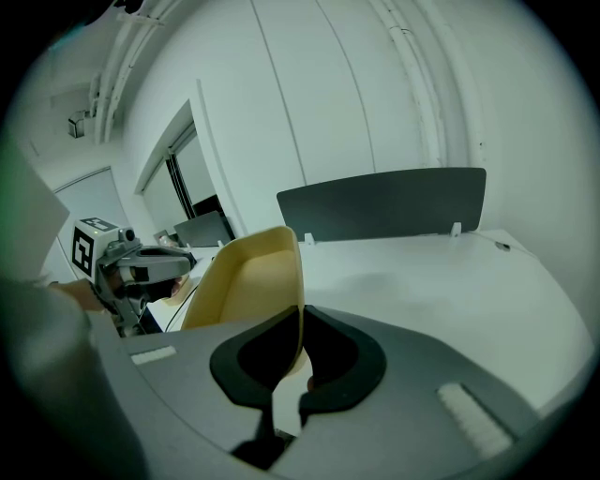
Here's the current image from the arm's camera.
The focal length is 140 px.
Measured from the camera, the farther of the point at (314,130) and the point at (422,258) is the point at (314,130).
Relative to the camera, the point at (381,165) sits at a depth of 47.9 centimeters.
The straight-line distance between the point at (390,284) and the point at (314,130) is 61.5 centimeters.
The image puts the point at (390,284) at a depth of 32.9 centimeters.
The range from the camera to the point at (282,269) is 17.6 centimeters.
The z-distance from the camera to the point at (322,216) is 54.1 centimeters.
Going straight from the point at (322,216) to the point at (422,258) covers 37.6 centimeters.
